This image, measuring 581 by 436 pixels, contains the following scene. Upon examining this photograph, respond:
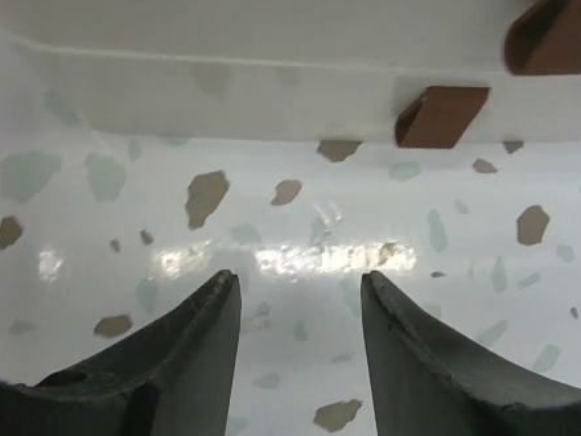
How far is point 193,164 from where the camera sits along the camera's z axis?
0.207 meters

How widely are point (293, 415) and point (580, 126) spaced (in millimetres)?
162

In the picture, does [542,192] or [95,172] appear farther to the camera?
[542,192]

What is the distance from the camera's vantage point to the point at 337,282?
0.684 feet

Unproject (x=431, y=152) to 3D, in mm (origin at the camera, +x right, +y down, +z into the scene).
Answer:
(60, -28, 221)

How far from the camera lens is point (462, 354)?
87mm

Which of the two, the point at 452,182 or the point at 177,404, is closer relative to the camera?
the point at 177,404

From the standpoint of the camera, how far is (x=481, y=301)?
0.707ft

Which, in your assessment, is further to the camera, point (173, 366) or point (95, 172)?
point (95, 172)

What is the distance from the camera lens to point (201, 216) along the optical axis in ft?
0.671

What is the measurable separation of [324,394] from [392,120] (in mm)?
107

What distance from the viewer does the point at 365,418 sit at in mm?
203

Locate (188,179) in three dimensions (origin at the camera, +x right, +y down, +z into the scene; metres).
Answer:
(-0.040, -0.015, 0.206)

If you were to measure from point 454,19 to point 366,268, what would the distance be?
0.120 m

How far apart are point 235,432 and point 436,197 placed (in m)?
0.124

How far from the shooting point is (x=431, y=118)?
6.55 inches

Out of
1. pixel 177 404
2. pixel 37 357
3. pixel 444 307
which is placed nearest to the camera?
pixel 177 404

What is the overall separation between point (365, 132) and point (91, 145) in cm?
10.6

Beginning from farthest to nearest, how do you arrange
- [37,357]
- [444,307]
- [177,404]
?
1. [444,307]
2. [37,357]
3. [177,404]

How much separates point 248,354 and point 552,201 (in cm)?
14.7

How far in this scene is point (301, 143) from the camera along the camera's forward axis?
0.700 ft

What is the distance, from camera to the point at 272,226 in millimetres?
208

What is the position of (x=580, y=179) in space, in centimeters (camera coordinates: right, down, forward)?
(13.0, -1.7, 22.9)
